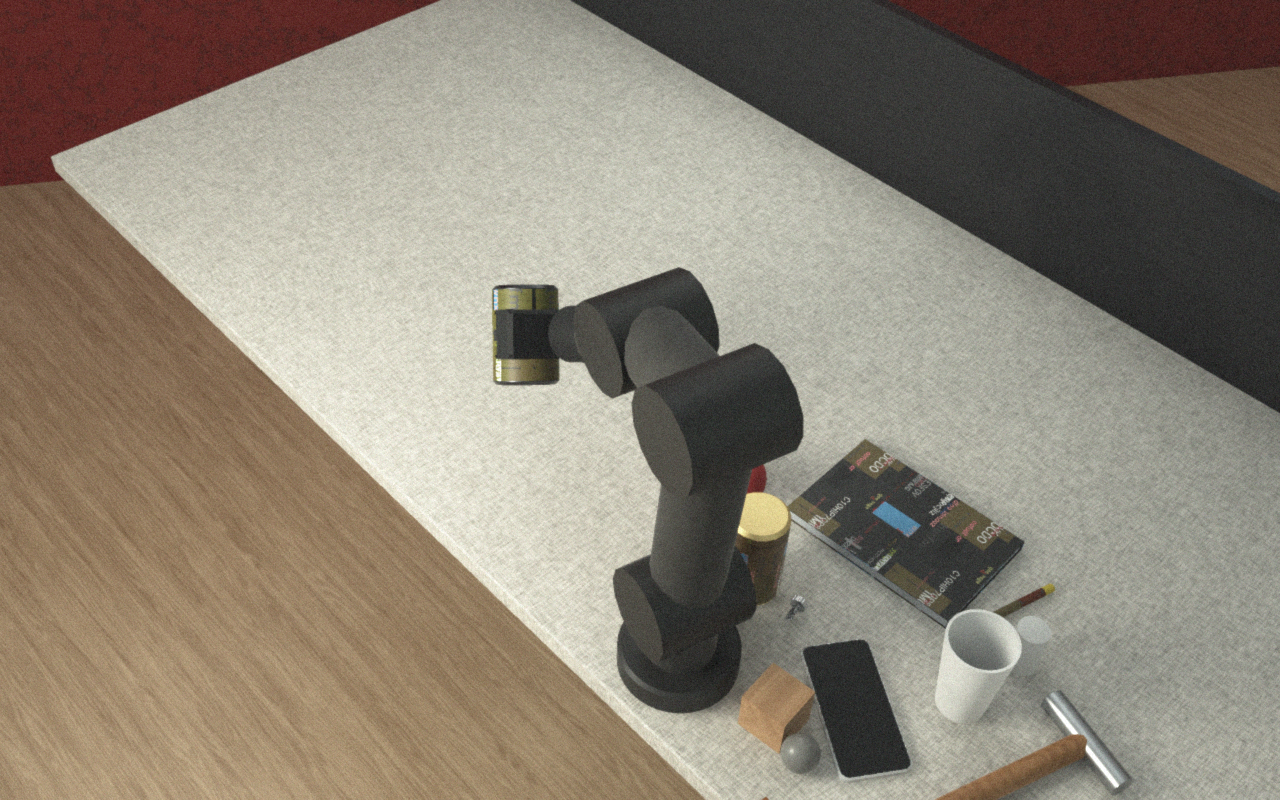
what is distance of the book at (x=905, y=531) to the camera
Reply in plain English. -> Roughly 4.9 feet from the viewpoint.
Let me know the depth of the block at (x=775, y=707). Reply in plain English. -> I'd say 4.3 feet.
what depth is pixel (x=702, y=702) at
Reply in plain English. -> It's about 4.4 feet away.
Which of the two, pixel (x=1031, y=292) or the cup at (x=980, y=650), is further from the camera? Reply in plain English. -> pixel (x=1031, y=292)
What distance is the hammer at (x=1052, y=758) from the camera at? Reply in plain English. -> Somewhere near 4.3 feet.
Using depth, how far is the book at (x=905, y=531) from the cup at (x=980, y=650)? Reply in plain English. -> Looks like 0.6 feet.
